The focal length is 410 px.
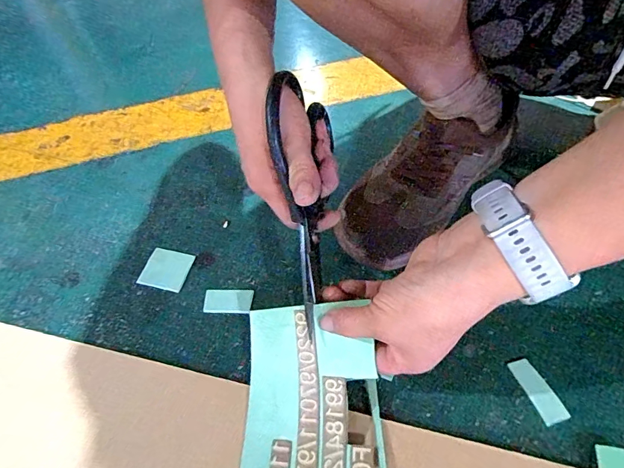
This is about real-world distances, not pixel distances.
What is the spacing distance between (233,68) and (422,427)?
0.967ft

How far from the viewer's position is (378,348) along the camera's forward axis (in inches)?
11.31

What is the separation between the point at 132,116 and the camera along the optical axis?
587 millimetres

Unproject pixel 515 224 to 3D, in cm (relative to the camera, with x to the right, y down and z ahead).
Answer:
(10.4, -0.5, 20.9)

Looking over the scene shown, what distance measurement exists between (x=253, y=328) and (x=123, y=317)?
141mm

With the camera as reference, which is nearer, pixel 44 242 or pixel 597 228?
pixel 597 228

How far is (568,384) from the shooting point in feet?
1.05

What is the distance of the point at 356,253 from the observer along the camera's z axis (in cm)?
37.7

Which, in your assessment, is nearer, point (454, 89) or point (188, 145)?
point (454, 89)

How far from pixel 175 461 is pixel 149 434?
0.03m

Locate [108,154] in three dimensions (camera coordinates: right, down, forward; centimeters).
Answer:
(-26.8, -10.5, 53.9)

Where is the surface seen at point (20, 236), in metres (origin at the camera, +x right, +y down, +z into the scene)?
(-0.321, 0.002, 0.452)

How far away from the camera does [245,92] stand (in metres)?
0.29

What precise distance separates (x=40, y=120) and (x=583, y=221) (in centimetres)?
76.8

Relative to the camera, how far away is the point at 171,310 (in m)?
0.38

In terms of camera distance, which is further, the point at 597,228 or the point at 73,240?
the point at 73,240

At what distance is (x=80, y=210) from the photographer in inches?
18.78

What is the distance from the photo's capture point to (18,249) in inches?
17.40

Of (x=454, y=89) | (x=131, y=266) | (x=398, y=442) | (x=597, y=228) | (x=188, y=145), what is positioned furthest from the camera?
(x=188, y=145)

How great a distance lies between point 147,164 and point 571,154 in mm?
462

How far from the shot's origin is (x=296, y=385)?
12.04 inches

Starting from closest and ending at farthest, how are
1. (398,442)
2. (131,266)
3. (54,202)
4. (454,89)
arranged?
(398,442) → (454,89) → (131,266) → (54,202)

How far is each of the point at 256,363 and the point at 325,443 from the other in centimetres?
7.8
